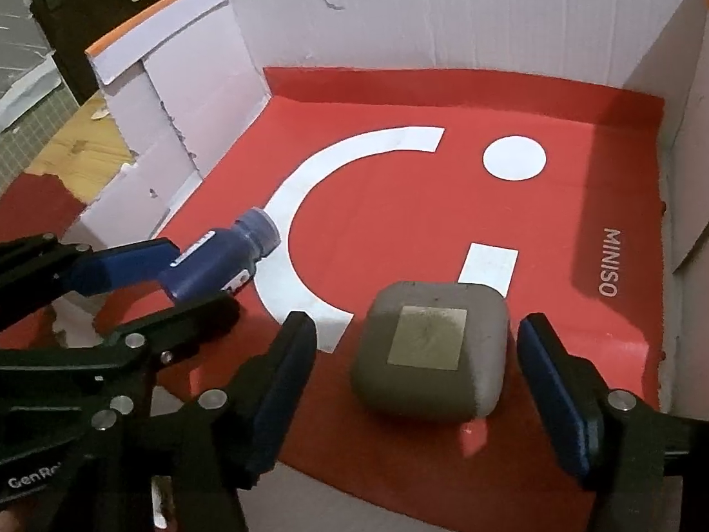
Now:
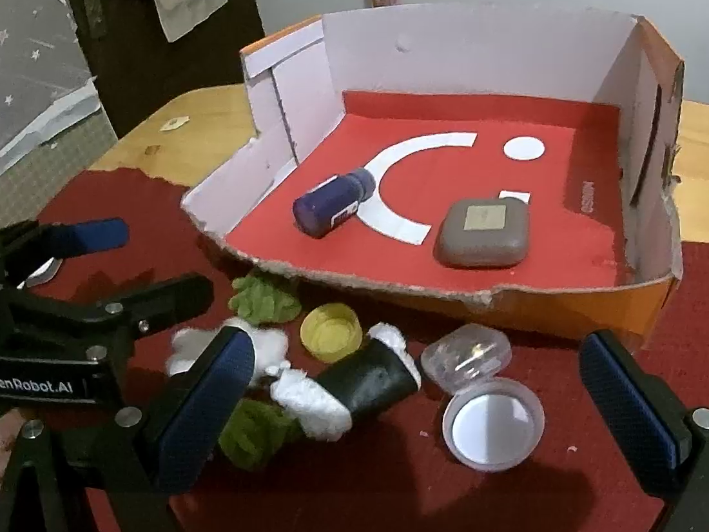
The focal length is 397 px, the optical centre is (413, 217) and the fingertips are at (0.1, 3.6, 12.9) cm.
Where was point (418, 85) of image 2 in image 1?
[365, 56]
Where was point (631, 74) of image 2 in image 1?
[689, 48]
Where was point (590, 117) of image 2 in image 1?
[619, 109]
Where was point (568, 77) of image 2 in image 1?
[588, 45]
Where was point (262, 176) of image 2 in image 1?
[149, 207]
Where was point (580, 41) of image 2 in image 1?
out of view
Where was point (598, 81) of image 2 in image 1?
[635, 56]
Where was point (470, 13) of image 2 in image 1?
out of view
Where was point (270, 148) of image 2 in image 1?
[155, 169]
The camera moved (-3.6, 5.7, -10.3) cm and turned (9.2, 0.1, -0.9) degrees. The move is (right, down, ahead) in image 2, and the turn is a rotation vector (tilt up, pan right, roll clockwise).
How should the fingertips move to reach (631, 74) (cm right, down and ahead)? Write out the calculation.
In image 1: (689, 48)
Lens distortion: noticeable, but triangulation still works here
With the camera's turn undone = (689, 48) rotated by (-9.2, -0.1, 0.9) degrees = (676, 123)
Shift in y = 123 - 74 = 49 px
Pixels from centre = 123 - 217 = -94 px
Depth = (focal length * move down - pixels from centre * move ahead) / shift = (397 * 5.7 - (-94) * (-10.3)) / 49 = (2262.9 - 968.2) / 49 = 1294.7 / 49 = 26.4 cm
Right of the camera ≈ 17.3 cm
Down from the camera ≈ -11.2 cm
Offset = (right, down, depth) - fingertips = (17.3, -11.2, 26.4) - (0.1, 3.6, 12.9) = (17.2, -14.8, 13.5) cm
Between the fingers? no
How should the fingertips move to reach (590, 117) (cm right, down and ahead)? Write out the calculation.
In image 1: (619, 109)
Lens distortion: noticeable, but triangulation still works here
With the camera's turn undone = (619, 109) rotated by (-9.2, -0.1, 0.9) degrees = (613, 178)
Shift in y = 178 - 117 = 61 px
Pixels from centre = 178 - 217 = -39 px
Depth = (focal length * move down - pixels from centre * move ahead) / shift = (397 * 5.7 - (-39) * (-10.3)) / 61 = (2262.9 - 401.7) / 61 = 1861.2 / 61 = 30.5 cm
Right of the camera ≈ 15.0 cm
Down from the camera ≈ -8.5 cm
Offset = (right, down, depth) - fingertips = (15.0, -8.5, 30.5) - (0.1, 3.6, 12.9) = (14.9, -12.1, 17.6) cm
Between the fingers? no
